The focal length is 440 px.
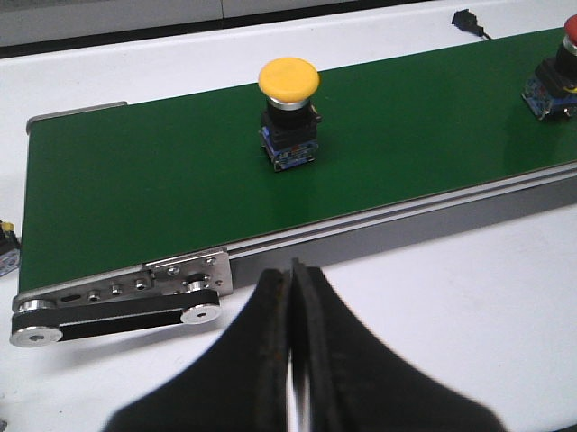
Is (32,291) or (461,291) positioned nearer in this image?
(32,291)

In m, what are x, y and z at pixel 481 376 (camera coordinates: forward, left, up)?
(0.316, -0.136, -0.128)

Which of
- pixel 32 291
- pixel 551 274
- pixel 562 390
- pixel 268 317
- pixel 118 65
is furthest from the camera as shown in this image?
pixel 118 65

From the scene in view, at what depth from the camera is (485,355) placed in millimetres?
325

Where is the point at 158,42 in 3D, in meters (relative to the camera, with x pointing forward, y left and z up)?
(0.531, 0.157, 0.183)

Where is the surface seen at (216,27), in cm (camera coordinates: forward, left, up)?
(55.3, 9.0, 21.0)

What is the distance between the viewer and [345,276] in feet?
1.18

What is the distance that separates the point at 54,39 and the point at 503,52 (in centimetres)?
48.6

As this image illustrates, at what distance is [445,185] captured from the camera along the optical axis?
32.4cm

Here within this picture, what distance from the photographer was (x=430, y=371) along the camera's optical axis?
31.8 cm

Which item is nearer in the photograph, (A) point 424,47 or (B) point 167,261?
(B) point 167,261

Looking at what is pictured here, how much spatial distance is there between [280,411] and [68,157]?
1.056ft

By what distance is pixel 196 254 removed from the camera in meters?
0.29

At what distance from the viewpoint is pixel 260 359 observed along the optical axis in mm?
72

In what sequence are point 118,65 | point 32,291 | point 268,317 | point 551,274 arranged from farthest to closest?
point 118,65, point 551,274, point 32,291, point 268,317

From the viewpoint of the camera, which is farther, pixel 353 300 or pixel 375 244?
pixel 375 244

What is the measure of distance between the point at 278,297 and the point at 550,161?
32.0cm

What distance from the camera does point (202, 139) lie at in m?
0.35

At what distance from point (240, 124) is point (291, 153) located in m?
0.07

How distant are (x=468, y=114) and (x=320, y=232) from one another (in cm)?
16.6

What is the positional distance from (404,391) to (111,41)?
56.4 centimetres

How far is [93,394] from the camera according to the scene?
30.4 centimetres

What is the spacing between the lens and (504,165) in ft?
1.11
